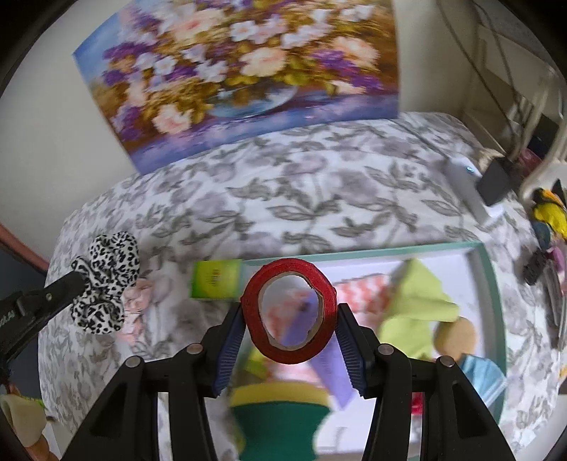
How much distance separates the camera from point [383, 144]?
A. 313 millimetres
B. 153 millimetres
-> A
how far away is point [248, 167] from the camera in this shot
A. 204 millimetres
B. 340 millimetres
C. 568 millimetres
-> B
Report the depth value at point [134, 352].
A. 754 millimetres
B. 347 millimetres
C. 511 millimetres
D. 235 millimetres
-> D
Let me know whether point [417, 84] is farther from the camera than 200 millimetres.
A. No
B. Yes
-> B
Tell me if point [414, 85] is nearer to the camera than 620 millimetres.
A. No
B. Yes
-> B
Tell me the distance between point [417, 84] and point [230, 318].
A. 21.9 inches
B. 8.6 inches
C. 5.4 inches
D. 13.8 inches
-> A
